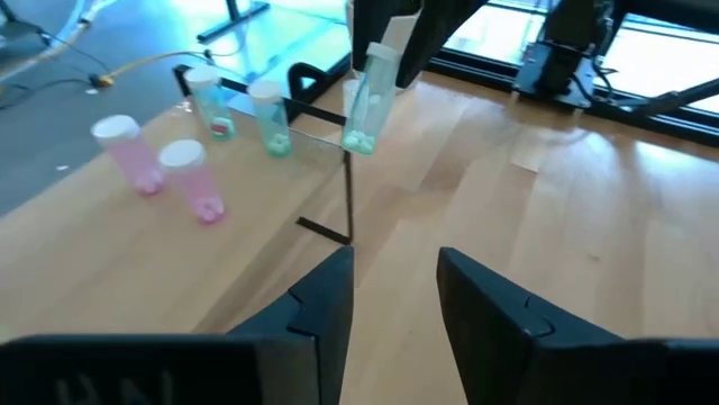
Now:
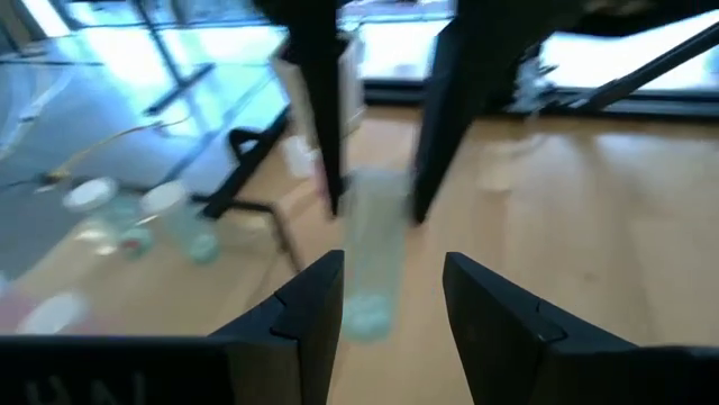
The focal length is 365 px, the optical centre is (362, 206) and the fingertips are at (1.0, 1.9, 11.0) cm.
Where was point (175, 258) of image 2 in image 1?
[252, 148]
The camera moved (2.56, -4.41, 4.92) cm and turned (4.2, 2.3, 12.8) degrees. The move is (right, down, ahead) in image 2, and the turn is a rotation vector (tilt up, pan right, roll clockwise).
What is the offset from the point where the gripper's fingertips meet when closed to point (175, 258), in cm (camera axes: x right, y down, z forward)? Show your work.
Match in image 1: (252, 148)
Lens distortion: small
Without the rotation = (252, 148) rotated by (-4.2, -2.3, -12.8) degrees = (229, 202)
Parallax in y = 202 - 258 = -56 px
Pixels from centre = 202 - 206 = -4 px
Depth = (focal length × move down - pixels from centre × move ahead) / parallax = (365 × (-4.41) - (-4) × 4.92) / (-56) = (-1609.65 - (-19.68)) / (-56) = -1589.97 / (-56) = 28.4 cm
Right of the camera ≈ -14.7 cm
Down from the camera ≈ 4.1 cm
Offset = (right, down, depth) - fingertips = (-14.7, 4.1, 28.4) - (1.0, 1.9, 11.0) = (-15.7, 2.2, 17.4) cm
Between the fingers? no
